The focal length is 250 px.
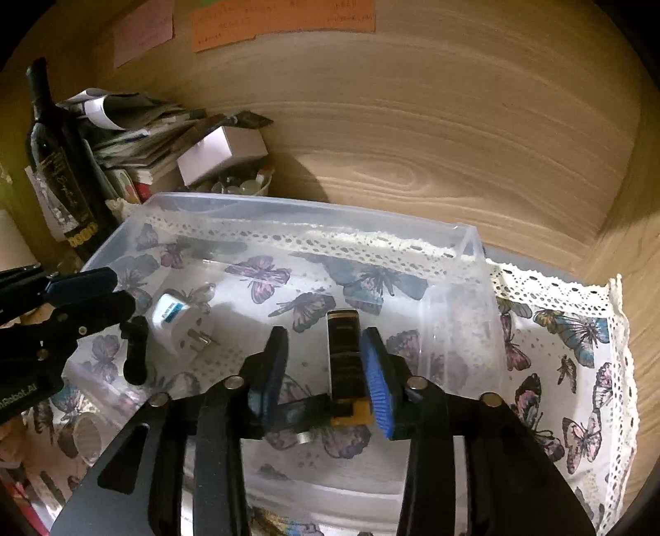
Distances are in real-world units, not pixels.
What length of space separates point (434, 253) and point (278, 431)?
0.516 feet

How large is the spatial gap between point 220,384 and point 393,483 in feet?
0.380

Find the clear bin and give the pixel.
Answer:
(475,264)

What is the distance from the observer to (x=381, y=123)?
0.691 feet

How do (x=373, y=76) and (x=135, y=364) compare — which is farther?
(x=373, y=76)

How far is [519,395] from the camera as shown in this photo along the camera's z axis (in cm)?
12.9

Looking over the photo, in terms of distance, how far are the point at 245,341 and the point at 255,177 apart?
16.4cm

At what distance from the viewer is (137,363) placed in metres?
0.140

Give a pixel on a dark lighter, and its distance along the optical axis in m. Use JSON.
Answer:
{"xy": [343, 355], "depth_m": 0.152}

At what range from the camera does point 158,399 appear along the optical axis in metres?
0.063

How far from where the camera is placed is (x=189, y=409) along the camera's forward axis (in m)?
0.066

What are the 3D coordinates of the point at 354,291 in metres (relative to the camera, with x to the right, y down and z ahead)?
(0.025, 0.014, 0.202)

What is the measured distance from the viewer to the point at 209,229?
226 millimetres

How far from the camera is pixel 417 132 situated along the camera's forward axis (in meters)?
0.205

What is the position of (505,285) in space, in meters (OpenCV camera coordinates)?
(0.172, 0.012, 0.195)

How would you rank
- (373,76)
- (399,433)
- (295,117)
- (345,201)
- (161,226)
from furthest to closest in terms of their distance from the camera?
(345,201) > (295,117) > (161,226) > (373,76) > (399,433)

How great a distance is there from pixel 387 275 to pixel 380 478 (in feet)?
0.511

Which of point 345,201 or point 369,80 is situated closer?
point 369,80

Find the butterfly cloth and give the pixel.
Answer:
(576,330)

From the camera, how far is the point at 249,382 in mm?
79
